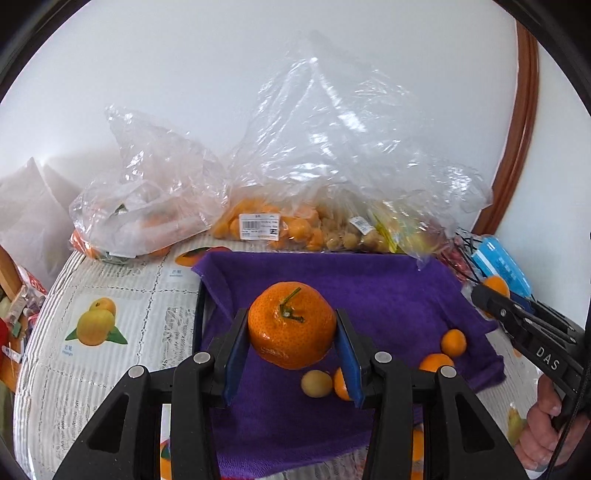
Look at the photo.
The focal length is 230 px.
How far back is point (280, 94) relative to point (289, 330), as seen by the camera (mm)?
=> Roughly 68 mm
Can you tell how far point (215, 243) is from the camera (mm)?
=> Roughly 311 mm
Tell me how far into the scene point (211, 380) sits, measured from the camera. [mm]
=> Roughly 68 mm
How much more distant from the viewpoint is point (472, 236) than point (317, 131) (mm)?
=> Roughly 278 mm
